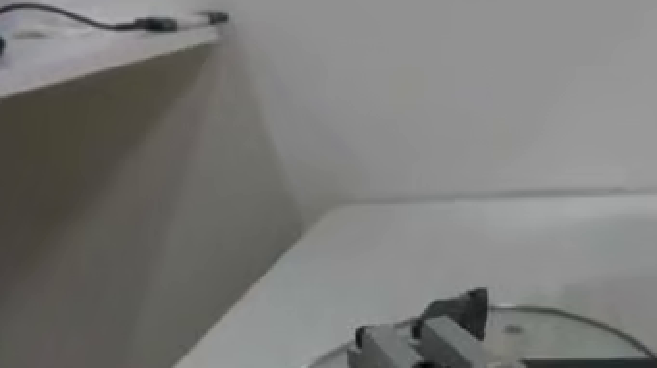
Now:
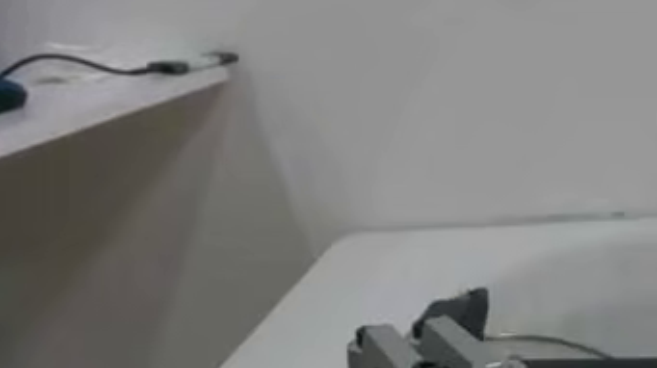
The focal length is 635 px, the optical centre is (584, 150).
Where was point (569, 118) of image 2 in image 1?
[570, 89]
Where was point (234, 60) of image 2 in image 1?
[223, 20]
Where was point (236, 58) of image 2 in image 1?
[225, 18]
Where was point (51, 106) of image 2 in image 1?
[28, 58]
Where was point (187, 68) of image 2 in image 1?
[175, 26]
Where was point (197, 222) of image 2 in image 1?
[185, 188]
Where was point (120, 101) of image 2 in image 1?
[101, 56]
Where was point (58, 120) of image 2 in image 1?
[34, 72]
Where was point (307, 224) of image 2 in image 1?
[298, 192]
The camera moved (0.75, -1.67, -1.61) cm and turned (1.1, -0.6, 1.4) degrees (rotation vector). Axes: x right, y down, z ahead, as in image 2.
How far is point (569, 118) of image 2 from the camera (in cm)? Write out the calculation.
In image 1: (570, 89)
Lens distortion: small
With the camera's turn undone = (570, 89) rotated by (-1.1, 0.6, -1.4) degrees = (575, 102)
Shift in y = 102 - 118 = -16 px
Pixels from centre = 102 - 150 = -48 px
Depth = (focal length * move down - pixels from centre * move ahead) / shift = (635 * (-1.67) - (-48) * (-1.61)) / (-16) = (-1060.45 - 77.28) / (-16) = -1137.73 / (-16) = 71.1 cm
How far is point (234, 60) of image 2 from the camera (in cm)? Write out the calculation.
In image 1: (223, 20)
Lens distortion: small
With the camera's turn undone = (223, 20) rotated by (-1.1, 0.6, -1.4) degrees = (230, 42)
Shift in y = 42 - 60 = -18 px
Pixels from centre = 42 - 150 = -108 px
Depth = (focal length * move down - pixels from centre * move ahead) / shift = (635 * (-1.67) - (-108) * (-1.61)) / (-18) = (-1060.45 - 173.88) / (-18) = -1234.33 / (-18) = 68.6 cm
